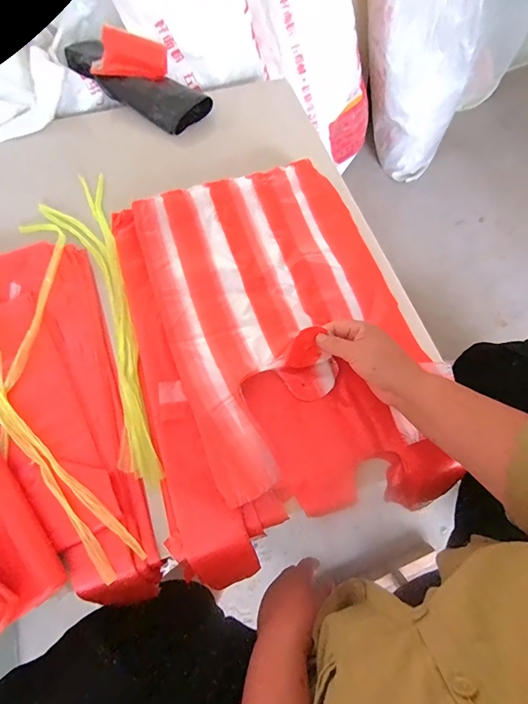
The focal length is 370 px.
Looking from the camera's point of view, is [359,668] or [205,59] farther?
[205,59]

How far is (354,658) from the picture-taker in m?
0.318

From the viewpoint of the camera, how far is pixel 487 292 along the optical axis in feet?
3.748

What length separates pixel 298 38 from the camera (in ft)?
2.775

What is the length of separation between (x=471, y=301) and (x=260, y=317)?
2.953 feet

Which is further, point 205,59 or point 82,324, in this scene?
point 205,59

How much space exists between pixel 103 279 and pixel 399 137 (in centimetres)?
103.4

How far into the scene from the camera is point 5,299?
51.6 cm

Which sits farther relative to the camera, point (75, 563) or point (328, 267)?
point (328, 267)

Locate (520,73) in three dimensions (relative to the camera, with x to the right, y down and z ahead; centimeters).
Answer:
(92.8, -101.1, 133.1)

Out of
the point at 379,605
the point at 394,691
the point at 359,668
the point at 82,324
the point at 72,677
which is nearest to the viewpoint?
the point at 394,691

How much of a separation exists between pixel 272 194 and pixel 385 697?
61.1 cm

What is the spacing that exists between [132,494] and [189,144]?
63.2 centimetres

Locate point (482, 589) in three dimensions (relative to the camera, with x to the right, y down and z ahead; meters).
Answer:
(0.177, 0.193, 0.297)

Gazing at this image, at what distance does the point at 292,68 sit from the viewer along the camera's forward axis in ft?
2.926

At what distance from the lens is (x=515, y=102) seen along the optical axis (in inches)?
54.40

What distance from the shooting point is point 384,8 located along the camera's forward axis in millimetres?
901

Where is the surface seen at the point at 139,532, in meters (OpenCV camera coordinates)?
(-0.143, 0.207, 0.421)

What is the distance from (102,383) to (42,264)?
0.675 feet

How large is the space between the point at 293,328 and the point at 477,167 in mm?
1498

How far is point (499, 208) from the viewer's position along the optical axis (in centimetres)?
155.1

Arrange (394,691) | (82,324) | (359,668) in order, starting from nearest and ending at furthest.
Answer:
(394,691) < (359,668) < (82,324)

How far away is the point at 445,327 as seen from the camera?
113.3cm
